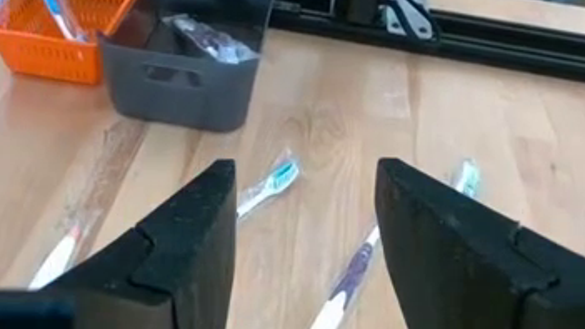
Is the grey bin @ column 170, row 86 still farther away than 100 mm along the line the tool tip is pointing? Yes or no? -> yes
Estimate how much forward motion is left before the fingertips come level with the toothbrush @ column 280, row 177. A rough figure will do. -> approximately 283 mm
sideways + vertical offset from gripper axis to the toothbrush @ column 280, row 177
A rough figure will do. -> 10 mm right / 163 mm down
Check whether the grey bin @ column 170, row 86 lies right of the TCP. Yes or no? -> no
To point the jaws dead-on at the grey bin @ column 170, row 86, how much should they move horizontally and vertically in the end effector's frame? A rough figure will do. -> 80 mm left / 100 mm down
